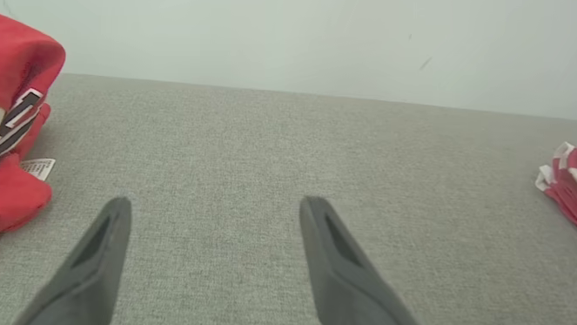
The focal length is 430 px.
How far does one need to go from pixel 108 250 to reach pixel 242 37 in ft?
1.799

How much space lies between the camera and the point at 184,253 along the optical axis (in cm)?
21.7

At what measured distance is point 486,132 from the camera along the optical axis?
424mm

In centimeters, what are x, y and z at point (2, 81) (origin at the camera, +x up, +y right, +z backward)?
(4.4, -14.9, -20.1)

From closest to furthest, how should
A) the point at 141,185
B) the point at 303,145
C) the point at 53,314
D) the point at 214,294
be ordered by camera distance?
the point at 53,314
the point at 214,294
the point at 141,185
the point at 303,145

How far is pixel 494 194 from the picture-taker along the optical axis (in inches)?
12.46

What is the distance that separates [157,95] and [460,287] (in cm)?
29.9

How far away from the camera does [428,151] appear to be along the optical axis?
0.362 m

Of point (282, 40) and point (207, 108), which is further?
point (282, 40)

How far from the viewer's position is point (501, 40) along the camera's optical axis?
0.639 metres

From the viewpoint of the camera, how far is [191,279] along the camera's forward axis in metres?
0.204

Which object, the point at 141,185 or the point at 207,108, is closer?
the point at 141,185

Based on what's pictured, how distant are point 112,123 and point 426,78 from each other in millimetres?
475

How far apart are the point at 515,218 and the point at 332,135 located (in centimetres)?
14.0

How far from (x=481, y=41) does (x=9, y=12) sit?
651 mm

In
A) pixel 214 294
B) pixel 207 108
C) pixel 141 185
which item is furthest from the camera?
pixel 207 108

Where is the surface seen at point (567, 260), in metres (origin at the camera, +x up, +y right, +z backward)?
(-0.058, 0.162, -0.269)

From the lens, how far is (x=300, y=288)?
0.695 ft

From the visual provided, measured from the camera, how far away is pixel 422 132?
39.5 cm

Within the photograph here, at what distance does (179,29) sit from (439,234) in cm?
45.3

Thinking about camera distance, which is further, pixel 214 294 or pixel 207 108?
pixel 207 108

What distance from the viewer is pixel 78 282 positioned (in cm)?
7.0

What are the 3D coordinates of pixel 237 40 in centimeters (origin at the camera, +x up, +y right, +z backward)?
(16.9, -7.2, -59.4)
